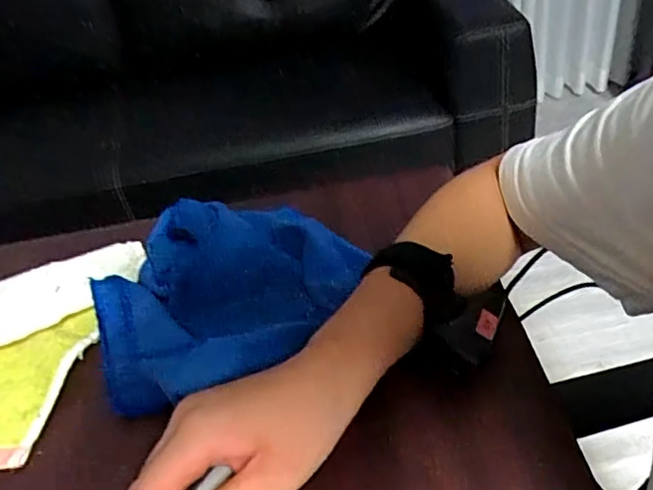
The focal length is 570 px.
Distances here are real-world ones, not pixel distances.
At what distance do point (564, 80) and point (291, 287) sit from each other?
8.522 ft

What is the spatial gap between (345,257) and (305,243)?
0.124ft

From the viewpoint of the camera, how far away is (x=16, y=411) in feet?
1.379

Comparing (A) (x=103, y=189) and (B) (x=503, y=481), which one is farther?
(A) (x=103, y=189)

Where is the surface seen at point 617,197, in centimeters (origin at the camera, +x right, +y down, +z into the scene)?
(16.9, -2.8, 32.1)

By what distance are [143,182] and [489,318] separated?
0.351 metres

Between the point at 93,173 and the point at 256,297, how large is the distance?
234mm

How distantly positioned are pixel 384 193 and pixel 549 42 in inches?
60.53

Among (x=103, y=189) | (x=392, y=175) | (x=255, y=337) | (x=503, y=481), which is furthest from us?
(x=392, y=175)

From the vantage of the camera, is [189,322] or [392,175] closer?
[189,322]

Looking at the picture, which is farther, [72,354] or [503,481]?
[72,354]

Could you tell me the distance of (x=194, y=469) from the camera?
0.866 feet

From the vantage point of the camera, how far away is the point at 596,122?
341 mm

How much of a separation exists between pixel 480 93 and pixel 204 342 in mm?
1320

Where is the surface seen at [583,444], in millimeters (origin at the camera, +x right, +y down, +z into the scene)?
(214, 166, 461)

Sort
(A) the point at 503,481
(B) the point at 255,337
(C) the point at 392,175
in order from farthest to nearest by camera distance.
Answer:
(C) the point at 392,175 > (B) the point at 255,337 > (A) the point at 503,481

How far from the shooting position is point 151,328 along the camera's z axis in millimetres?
413

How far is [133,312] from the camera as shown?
0.436 m

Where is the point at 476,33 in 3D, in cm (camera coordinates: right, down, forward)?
(36.6, -51.7, 137.5)

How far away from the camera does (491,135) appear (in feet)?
5.507

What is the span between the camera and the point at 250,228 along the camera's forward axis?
46.3cm

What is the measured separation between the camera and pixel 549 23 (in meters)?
2.578

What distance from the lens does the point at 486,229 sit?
1.370 ft
